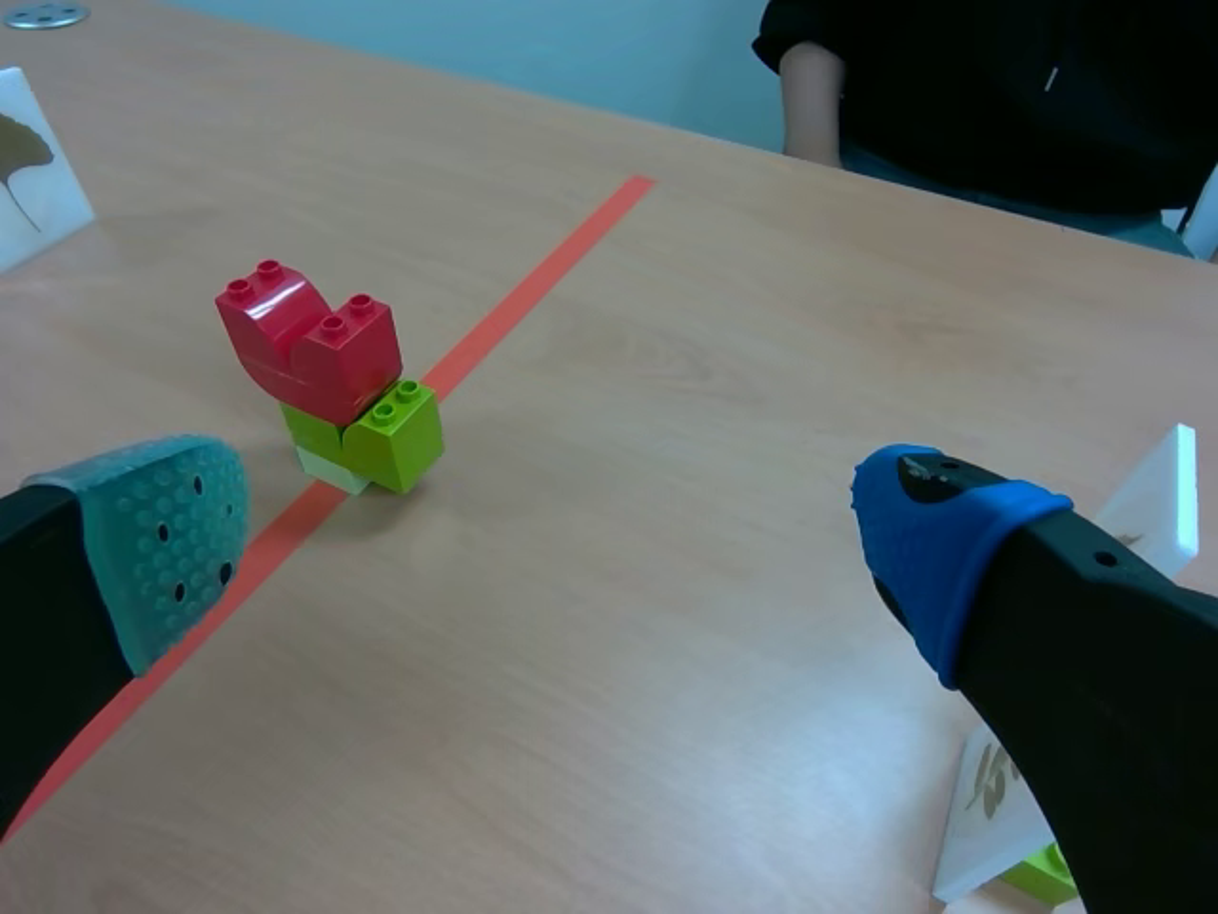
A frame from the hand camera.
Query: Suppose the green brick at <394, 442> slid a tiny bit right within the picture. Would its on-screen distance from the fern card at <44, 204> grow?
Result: yes
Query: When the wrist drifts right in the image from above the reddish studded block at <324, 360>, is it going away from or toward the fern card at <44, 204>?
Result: away from
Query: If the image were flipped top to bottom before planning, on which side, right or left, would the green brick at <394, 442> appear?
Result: left
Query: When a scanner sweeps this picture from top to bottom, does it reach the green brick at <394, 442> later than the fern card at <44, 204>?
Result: yes
